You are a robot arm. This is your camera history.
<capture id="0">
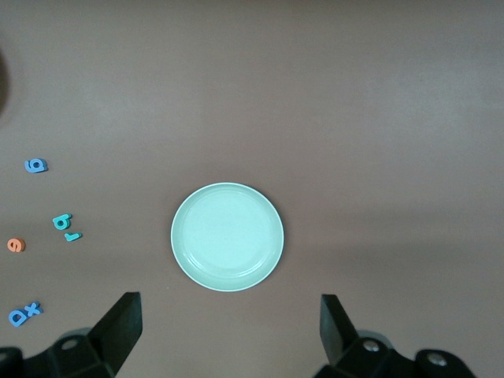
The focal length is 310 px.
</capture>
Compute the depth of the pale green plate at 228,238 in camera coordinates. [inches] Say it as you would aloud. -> Twenty-two inches.
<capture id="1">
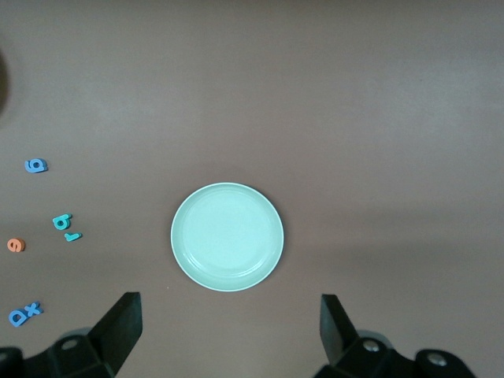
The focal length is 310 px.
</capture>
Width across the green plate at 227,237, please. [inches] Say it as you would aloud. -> Eight inches.
